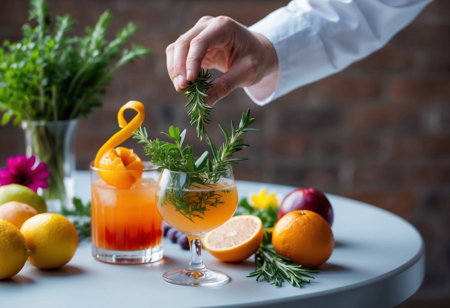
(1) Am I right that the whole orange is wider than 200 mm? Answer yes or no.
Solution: No.
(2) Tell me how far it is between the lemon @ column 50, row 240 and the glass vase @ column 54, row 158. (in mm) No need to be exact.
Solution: 350 mm.
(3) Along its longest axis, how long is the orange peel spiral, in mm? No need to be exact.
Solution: 114 mm.
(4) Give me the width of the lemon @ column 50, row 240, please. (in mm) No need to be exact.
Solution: 71 mm.
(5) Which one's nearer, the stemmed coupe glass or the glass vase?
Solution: The stemmed coupe glass.
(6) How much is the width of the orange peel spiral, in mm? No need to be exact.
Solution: 54 mm.
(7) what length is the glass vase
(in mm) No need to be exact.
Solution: 149 mm.
